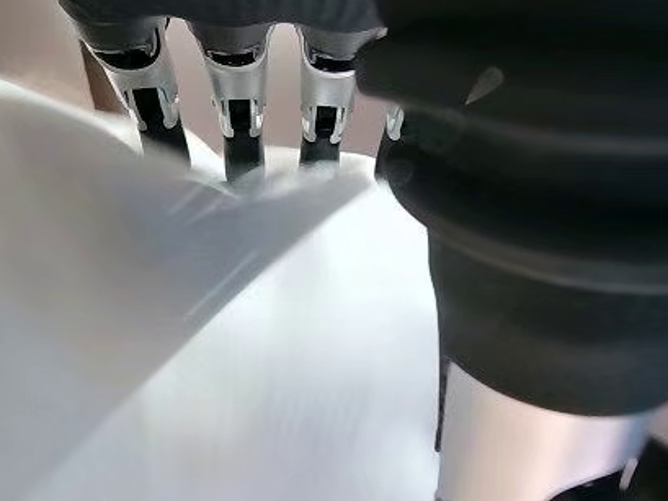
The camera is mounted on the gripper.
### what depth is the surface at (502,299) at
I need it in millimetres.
63

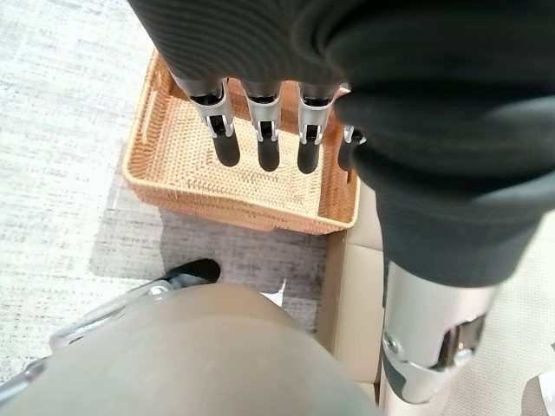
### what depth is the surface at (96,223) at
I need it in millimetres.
552

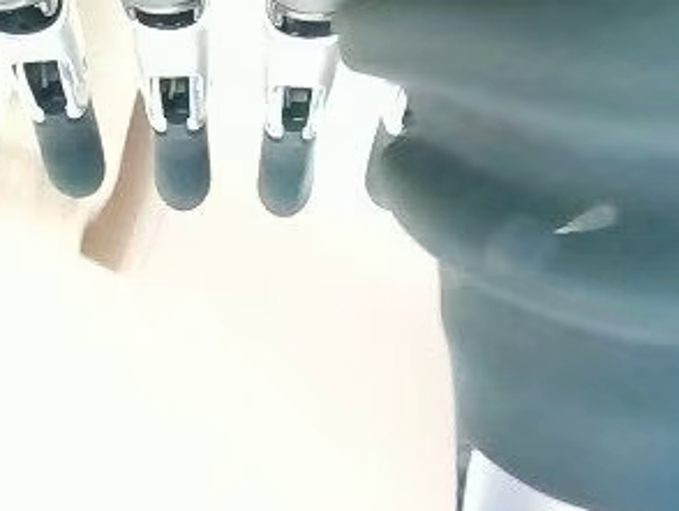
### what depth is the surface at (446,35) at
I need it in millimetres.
51

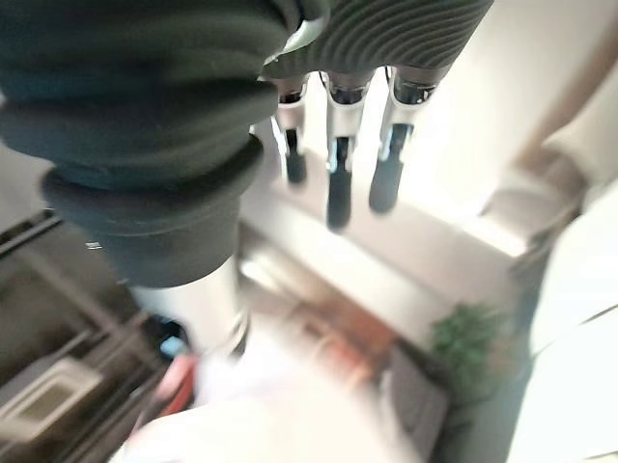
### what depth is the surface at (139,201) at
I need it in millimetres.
68

